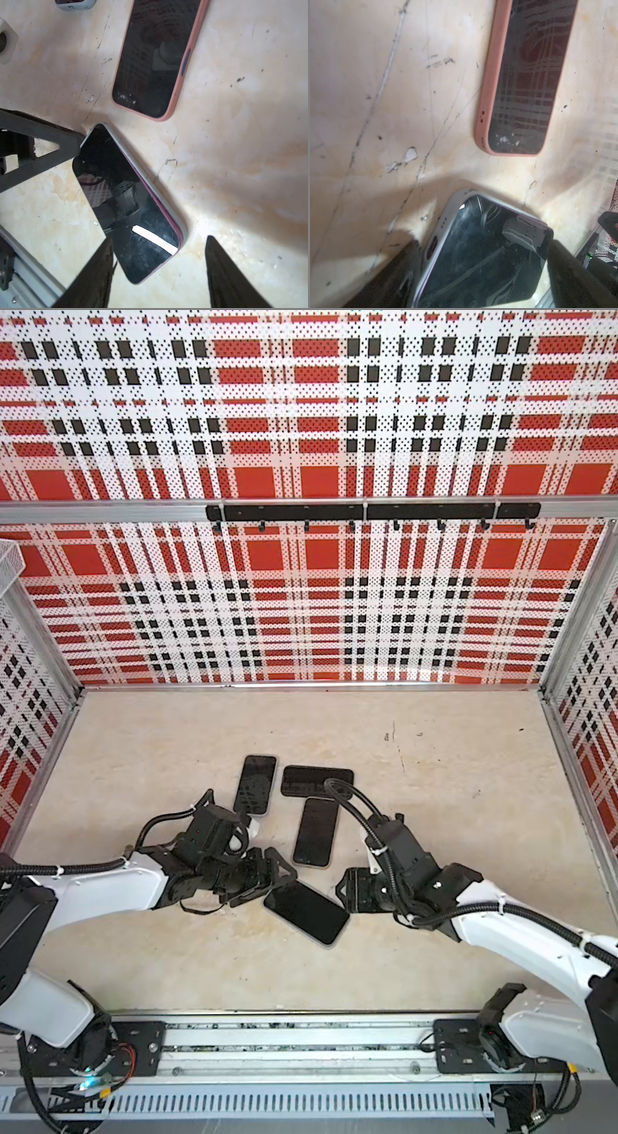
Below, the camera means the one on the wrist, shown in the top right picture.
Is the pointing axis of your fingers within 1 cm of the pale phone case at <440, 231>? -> No.
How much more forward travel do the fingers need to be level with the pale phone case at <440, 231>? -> 0.3 in.
